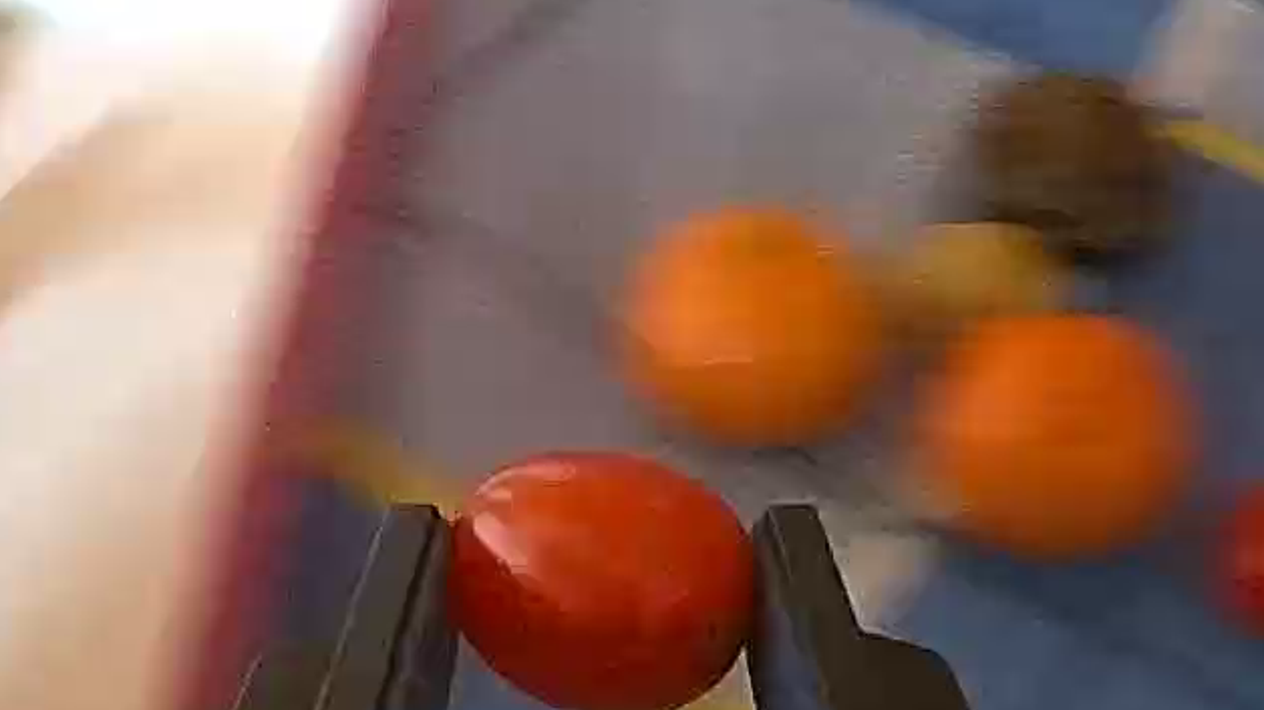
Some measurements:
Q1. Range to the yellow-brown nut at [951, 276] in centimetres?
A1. 20.4

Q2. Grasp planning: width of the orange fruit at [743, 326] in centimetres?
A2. 4.4

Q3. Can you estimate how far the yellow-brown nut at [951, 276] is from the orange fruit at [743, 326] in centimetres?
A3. 3.9

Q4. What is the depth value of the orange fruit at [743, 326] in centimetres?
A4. 19.4

